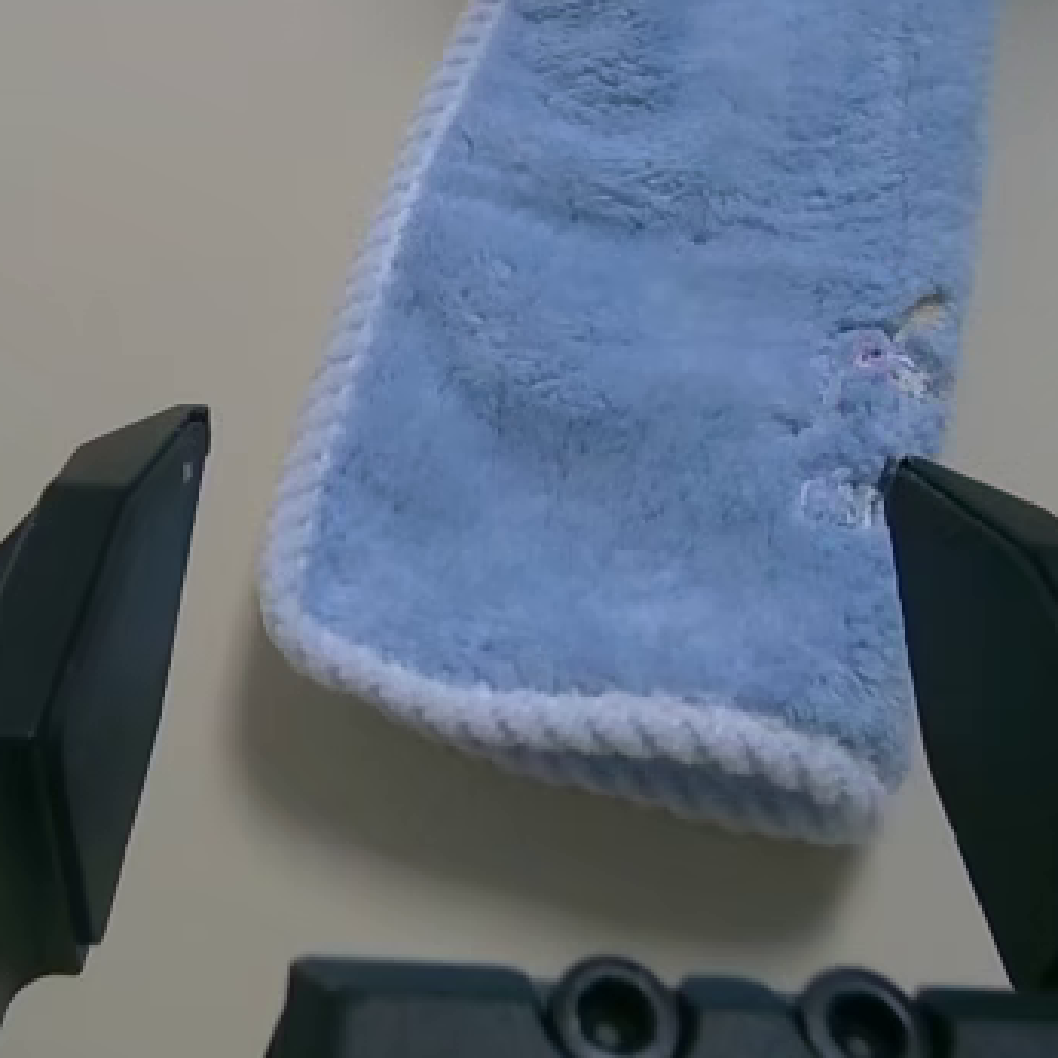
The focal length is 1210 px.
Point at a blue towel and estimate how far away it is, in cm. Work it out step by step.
Position in the image: (649, 328)
Opposite edges: (390, 191), (967, 262)
Span in pixels = sqrt((967 - 390)**2 + (262 - 191)**2) = 581 px
Physical span ~ 11.2 cm
Distance = focal length * physical span / span in pixels = 1210 * 11.2 / 581 = 23.3 cm
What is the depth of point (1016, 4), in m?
0.28
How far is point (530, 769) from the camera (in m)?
0.19
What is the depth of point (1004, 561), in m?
0.10
